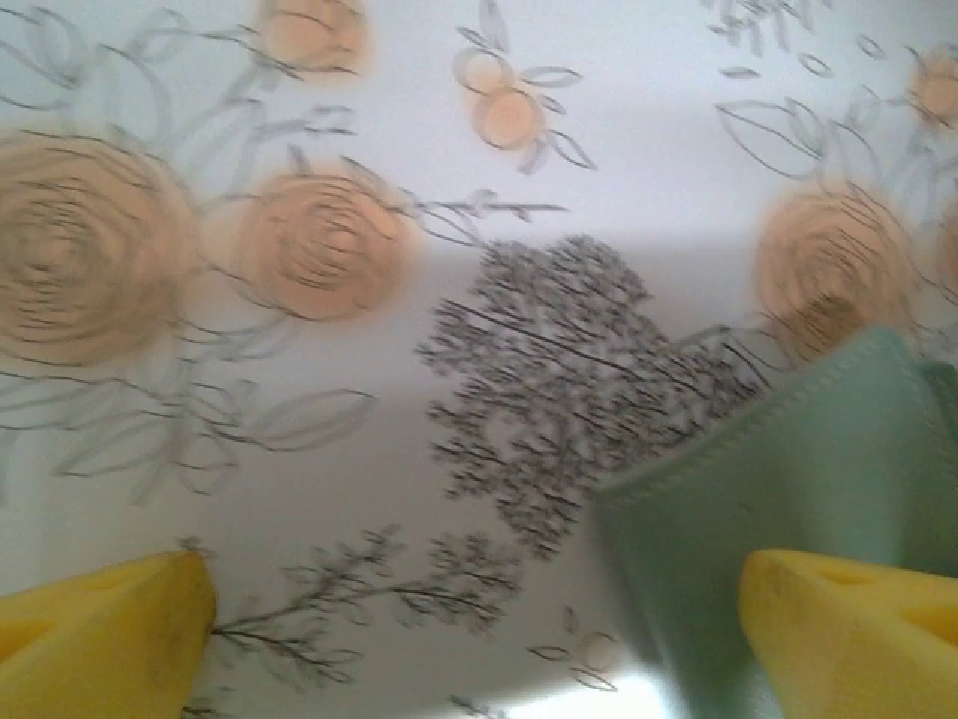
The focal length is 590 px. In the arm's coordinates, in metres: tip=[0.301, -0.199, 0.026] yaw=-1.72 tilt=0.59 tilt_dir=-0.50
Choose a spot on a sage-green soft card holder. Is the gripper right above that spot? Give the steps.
Sage-green soft card holder: at (840, 465)
Going straight down, the gripper lands at: (480, 556)
Error right in the picture ≈ 0.060 m
Error up in the picture ≈ 0.016 m
Picture right, in the arm's axes = (cos(yaw), sin(yaw)) = (cos(-1.72), sin(-1.72)) = (-0.149, -0.989)
Picture up, in the arm's axes = (-sin(yaw), cos(yaw)) = (0.989, -0.149)
Move = error right × picture right + error up × picture up = 0.060 × (-0.149, -0.989) + 0.016 × (0.989, -0.149) = (0.007, -0.062) m
Target = tip + move = (0.301, -0.199) + (0.007, -0.062) = (0.308, -0.261) m
Length of the move = √(0.007² + (-0.062)²) = 0.062 m
Lined up (within 0.02 m)? 0.062 ≥ 0.02, so no
